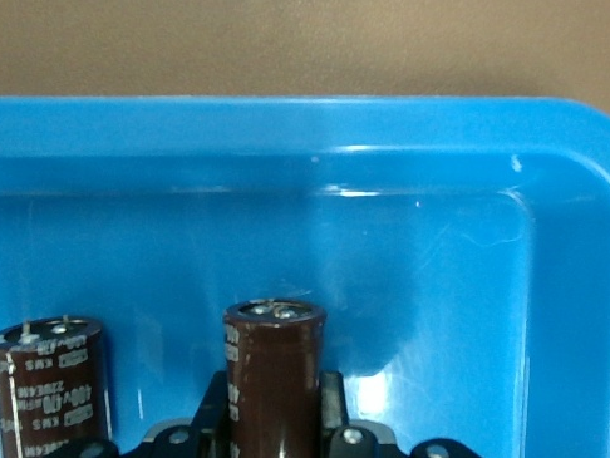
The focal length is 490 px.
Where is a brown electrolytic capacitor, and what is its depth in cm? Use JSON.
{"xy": [274, 335], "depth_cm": 12.9}
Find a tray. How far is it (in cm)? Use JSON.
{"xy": [477, 241], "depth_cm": 15.7}
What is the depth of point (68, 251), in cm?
14.9
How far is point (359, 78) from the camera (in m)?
0.15
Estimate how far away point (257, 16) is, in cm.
14.7
